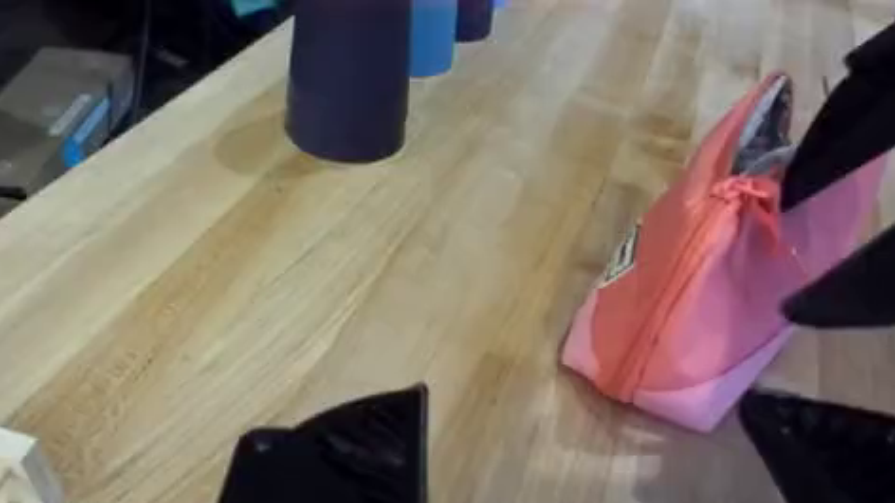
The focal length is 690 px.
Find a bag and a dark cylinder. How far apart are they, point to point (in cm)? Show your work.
Bag: pixel (677, 333), depth: about 28.3 cm
Dark cylinder: pixel (349, 65), depth: about 38.0 cm
Difference in the image plane: about 20.8 cm
Depth difference = 38.0 - 28.3 = 9.7 cm
Straight-line distance = sqrt(difference in the image plane^2 + depth difference^2) = sqrt(20.8^2 + 9.7^2) = 23.0 cm
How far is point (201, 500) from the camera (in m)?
0.26
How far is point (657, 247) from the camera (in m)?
0.30
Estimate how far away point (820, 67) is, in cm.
63.5
